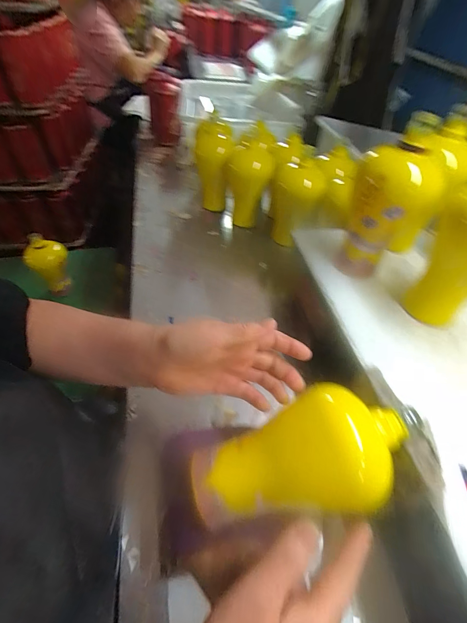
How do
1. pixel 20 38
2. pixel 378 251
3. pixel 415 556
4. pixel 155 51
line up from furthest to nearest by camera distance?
pixel 155 51
pixel 20 38
pixel 378 251
pixel 415 556

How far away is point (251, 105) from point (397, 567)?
1.215m

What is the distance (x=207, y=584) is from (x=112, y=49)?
1.487 m

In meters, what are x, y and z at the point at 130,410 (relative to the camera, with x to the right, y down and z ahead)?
(-0.144, 0.140, 0.421)

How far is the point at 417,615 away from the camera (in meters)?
0.299

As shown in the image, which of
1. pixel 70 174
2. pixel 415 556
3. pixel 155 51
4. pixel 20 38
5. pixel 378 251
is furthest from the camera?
pixel 155 51

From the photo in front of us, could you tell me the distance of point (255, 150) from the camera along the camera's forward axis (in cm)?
63.0

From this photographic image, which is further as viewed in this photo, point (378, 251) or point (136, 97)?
point (136, 97)

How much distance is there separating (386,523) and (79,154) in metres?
1.322

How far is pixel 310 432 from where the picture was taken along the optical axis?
0.878 ft

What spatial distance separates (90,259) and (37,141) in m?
0.399

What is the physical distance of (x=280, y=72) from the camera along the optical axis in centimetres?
89.8

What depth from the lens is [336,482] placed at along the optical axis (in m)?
0.250

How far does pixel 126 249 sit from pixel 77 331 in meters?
0.949

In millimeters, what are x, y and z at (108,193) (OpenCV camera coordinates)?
(-494, -467, 1187)

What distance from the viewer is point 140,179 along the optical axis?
2.801 feet

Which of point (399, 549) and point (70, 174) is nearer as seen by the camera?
point (399, 549)

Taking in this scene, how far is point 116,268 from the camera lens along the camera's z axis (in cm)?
117.8

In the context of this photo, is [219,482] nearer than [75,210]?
Yes

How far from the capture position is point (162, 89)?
0.882 m

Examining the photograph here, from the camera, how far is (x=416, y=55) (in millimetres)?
676

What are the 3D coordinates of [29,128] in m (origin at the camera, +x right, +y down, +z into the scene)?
(-0.604, -0.542, 0.889)

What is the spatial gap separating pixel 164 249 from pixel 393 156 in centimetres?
46.9
